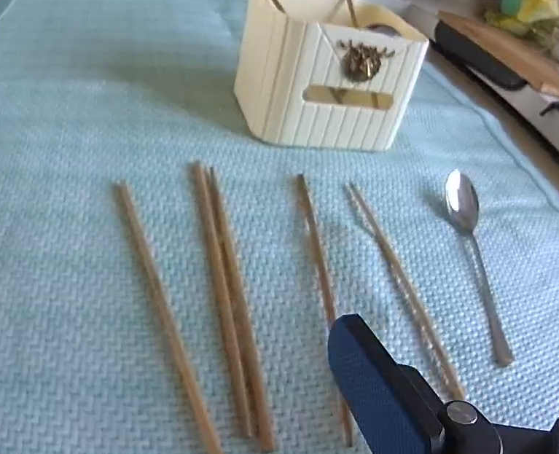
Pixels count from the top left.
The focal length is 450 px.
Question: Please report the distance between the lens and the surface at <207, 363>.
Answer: roughly 24.1cm

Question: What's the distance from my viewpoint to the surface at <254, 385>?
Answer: roughly 23.4cm

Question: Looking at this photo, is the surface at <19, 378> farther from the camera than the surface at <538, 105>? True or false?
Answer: false

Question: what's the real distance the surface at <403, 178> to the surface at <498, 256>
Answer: roughly 12.1cm

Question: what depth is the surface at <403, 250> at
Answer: roughly 35.9cm

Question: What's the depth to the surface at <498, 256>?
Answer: roughly 38.8cm

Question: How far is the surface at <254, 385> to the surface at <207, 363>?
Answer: roughly 3.0cm

